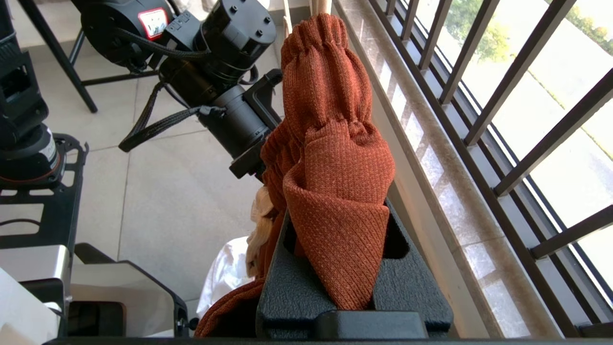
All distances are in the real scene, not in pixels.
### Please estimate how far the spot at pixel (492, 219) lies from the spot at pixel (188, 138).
Approx. 39.3 inches

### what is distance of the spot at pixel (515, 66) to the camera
Approx. 20.3 inches

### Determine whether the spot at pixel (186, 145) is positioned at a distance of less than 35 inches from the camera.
No

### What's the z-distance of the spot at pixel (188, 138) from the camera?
Approx. 45.6 inches

